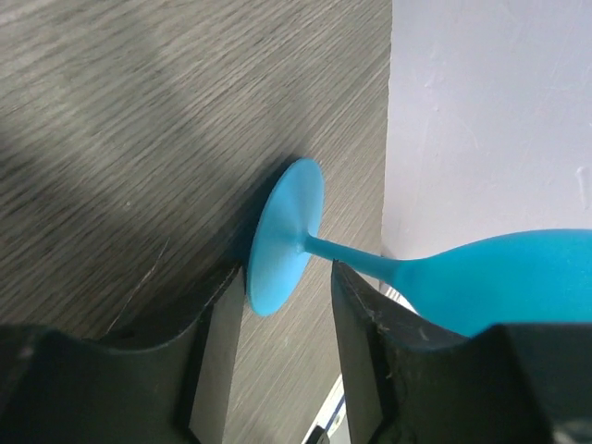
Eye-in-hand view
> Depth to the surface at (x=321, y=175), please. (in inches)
7.0
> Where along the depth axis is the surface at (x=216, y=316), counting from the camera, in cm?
10.4
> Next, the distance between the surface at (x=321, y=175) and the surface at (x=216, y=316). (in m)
0.096
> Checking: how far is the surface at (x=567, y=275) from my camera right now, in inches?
3.8
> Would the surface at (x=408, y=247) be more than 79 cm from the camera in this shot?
No
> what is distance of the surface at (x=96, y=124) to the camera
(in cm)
8.4
